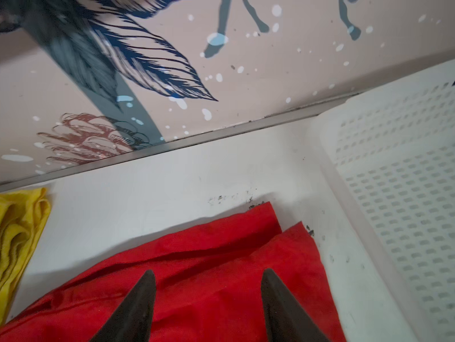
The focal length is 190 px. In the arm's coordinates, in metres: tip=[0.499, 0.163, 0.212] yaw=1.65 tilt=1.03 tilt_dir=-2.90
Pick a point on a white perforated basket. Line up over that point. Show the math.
White perforated basket: pixel (396, 144)
Where the gripper would land: (245, 285)
Gap right in the picture ~ 0.224 m
Gap up in the picture ~ 0.152 m
Picture right, in the arm's axes = (cos(yaw), sin(yaw)) = (cos(1.65), sin(1.65)) = (-0.079, 0.997)
Picture up, in the arm's axes = (-sin(yaw), cos(yaw)) = (-0.997, -0.079)
Move = gap right * picture right + gap up * picture up = 0.224 * (-0.079, 0.997) + 0.152 * (-0.997, -0.079) = (-0.169, 0.211) m
Goal = tip + move = (0.499, 0.163) + (-0.169, 0.211) = (0.330, 0.374) m
Length of the move = sqrt((-0.169)**2 + 0.211**2) = 0.270 m
Lined up already (within 0.02 m)? 0.270 >= 0.02, so no
